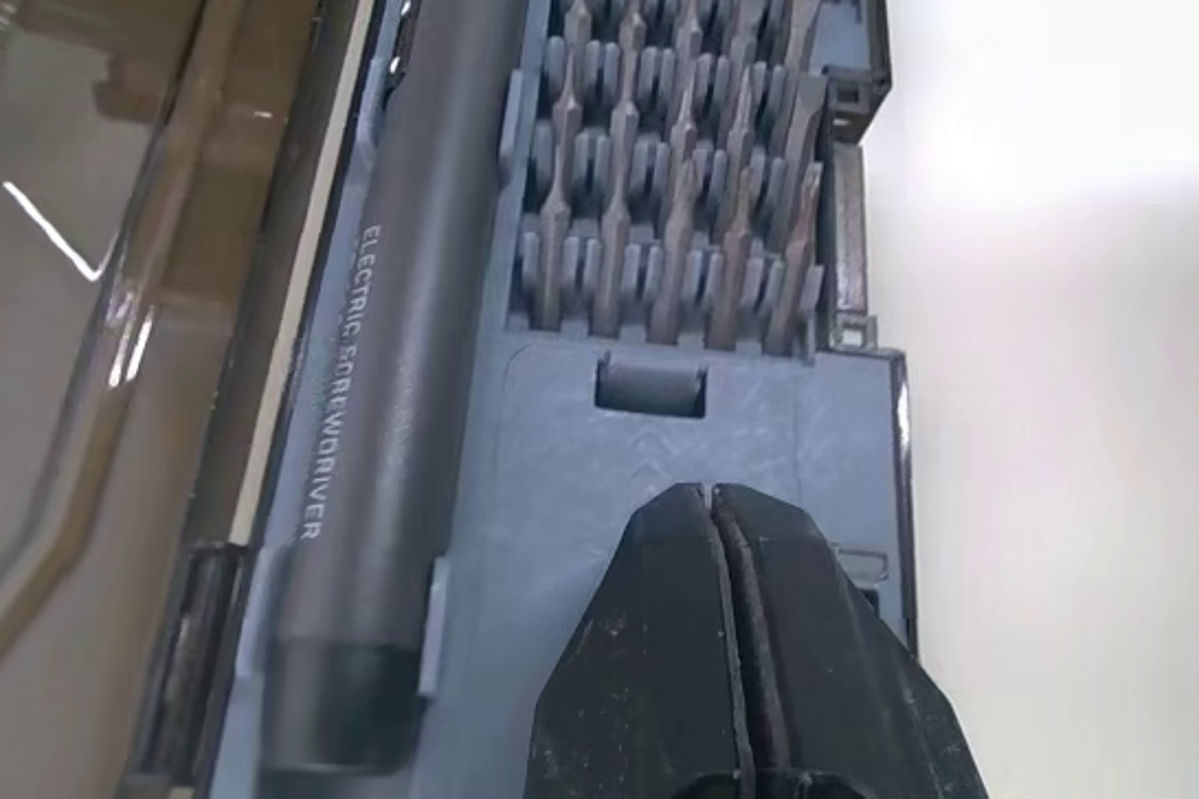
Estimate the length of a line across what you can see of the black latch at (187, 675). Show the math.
Actual size ≈ 2.9 cm
Endpoints: (165, 775), (218, 542)
Size in the image = √((218 − 165)² + (775 − 542)²) = 239 px
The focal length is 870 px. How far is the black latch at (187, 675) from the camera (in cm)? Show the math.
Depth = focal length × actual size ÷ size in the image = 870 × 2.9 ÷ 239 = 10.6 cm
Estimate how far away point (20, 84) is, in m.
0.14
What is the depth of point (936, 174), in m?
0.16
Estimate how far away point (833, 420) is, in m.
0.12
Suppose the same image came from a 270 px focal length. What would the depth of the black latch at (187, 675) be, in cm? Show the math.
Depth = focal length × actual size ÷ size in the image = 270 × 2.9 ÷ 239 = 3.3 cm
